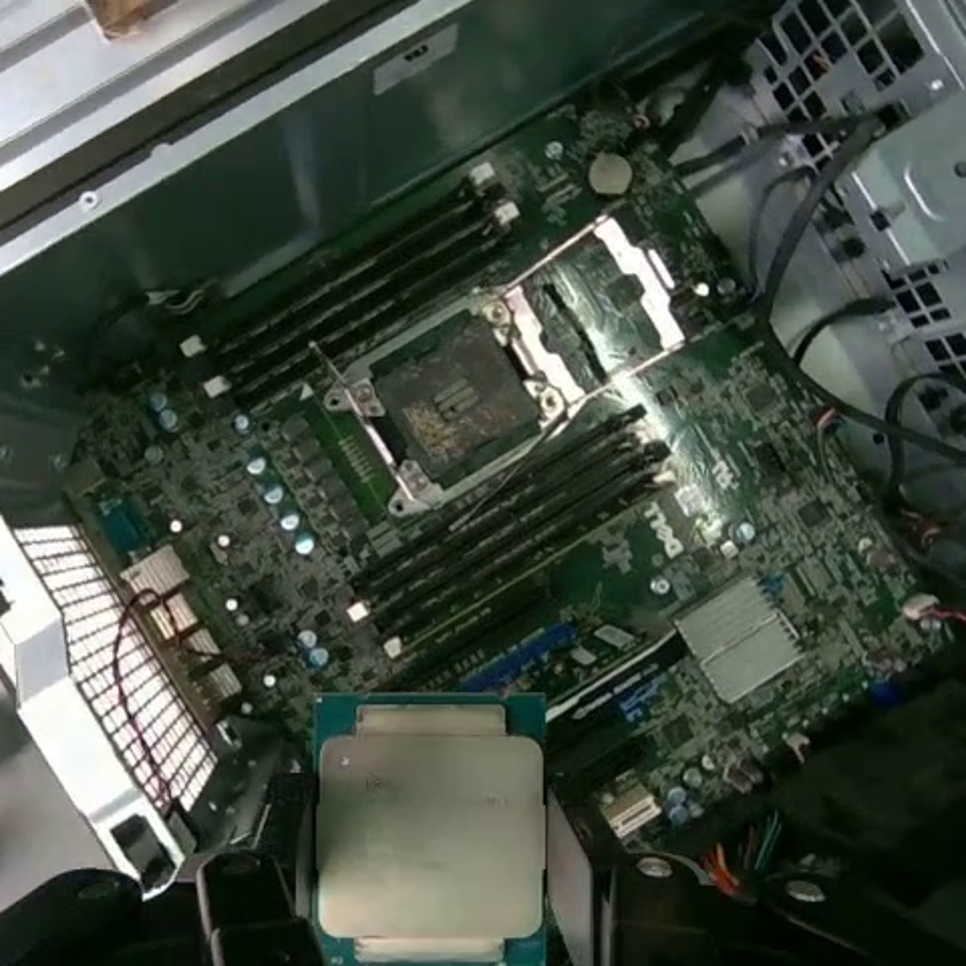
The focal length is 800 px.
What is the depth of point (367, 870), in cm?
14.8
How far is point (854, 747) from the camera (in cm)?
32.9
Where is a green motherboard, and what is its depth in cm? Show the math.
Pixel: (437, 461)
Edges: (323, 248), (662, 826)
Span in pixels = √((662 − 323)² + (826 − 248)²) = 670 px
True span ≈ 30.1 cm
Distance from the camera = focal length × true span / span in pixels = 800 × 30.1 / 670 = 35.9 cm
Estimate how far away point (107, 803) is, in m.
0.207
